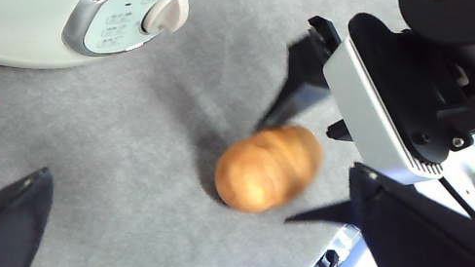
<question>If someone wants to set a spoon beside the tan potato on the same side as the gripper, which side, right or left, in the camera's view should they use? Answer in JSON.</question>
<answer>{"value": "left"}</answer>
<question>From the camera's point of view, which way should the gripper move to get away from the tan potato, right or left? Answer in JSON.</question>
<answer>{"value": "left"}</answer>
